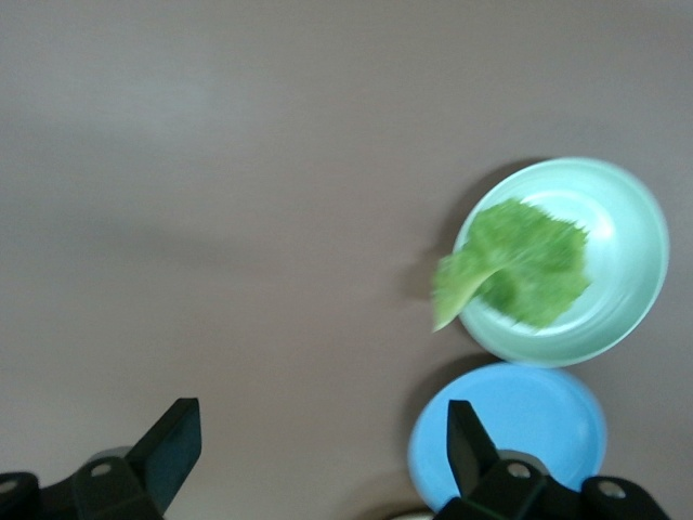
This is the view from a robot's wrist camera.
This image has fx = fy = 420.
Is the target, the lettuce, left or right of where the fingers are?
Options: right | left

right

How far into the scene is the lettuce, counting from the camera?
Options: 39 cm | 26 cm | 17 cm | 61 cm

39 cm

